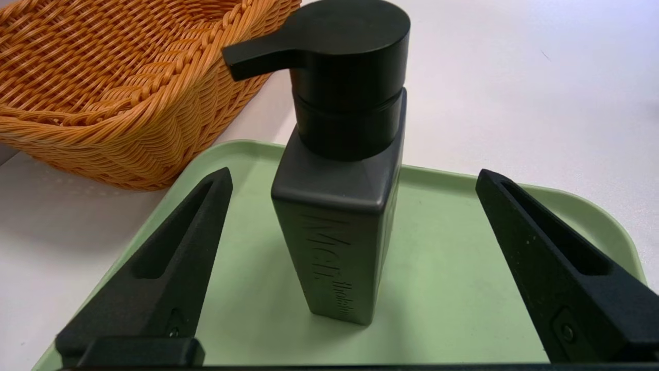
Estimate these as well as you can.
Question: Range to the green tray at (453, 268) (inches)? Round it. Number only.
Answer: 7

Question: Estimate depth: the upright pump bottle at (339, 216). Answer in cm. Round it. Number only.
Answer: 9

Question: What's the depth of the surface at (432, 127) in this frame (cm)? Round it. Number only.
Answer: 26

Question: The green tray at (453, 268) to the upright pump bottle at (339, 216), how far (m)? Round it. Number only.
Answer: 0.12

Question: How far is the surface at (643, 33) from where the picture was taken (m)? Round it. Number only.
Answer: 0.31

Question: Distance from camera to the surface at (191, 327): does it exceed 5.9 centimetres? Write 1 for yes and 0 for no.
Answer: 1

